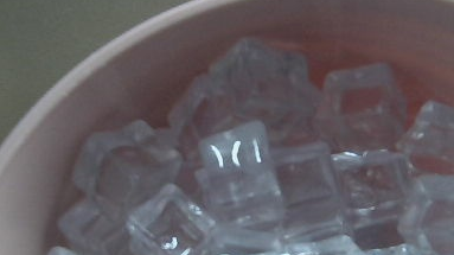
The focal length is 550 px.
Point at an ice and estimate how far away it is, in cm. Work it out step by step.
Location: (448, 140)
Edges: (439, 174), (452, 107)
Size in pixels = √((452 − 439)² + (174 − 107)²) = 68 px
True size ≈ 2.2 cm
Distance from the camera = focal length × true size ÷ size in pixels = 550 × 2.2 ÷ 68 = 17.8 cm
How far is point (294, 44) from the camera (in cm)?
16.0
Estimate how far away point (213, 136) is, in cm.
16.2
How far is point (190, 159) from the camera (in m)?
0.17
